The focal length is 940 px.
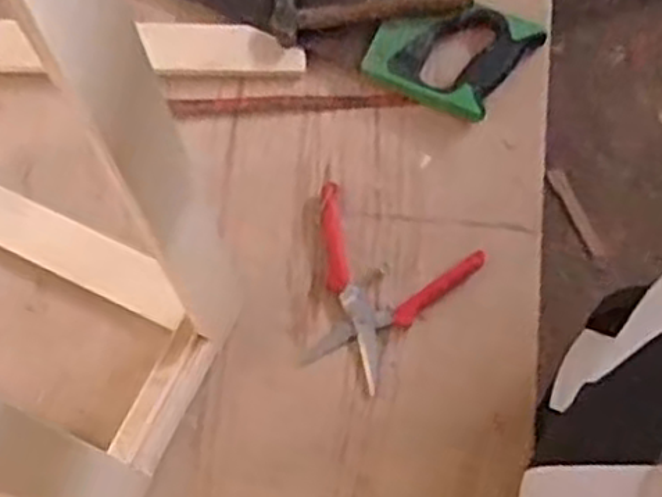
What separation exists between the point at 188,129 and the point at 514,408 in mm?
396

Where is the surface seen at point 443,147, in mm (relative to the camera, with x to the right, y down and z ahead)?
(105, -93, 876)

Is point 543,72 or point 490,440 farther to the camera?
point 543,72

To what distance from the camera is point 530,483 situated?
523 mm

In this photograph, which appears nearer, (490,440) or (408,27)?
(490,440)

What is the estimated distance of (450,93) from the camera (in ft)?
2.868

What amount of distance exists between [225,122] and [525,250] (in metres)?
0.305

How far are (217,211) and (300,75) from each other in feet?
0.515

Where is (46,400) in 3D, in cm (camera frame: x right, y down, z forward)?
(-24.4, 13.1, 81.6)

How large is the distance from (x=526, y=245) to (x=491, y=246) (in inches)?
1.25

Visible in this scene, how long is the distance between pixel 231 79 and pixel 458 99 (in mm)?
215

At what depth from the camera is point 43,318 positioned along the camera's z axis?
33.41 inches

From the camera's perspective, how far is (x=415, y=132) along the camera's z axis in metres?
0.878

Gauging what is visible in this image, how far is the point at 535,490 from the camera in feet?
1.690

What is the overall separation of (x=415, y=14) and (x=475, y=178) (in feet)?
0.562

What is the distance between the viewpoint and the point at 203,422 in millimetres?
835

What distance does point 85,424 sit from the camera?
820mm

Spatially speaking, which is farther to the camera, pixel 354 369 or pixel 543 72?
pixel 543 72

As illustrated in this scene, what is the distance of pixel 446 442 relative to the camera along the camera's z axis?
2.611ft

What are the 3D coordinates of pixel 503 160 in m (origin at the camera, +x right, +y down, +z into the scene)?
(0.160, -0.082, 0.871)

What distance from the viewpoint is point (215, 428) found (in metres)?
0.836
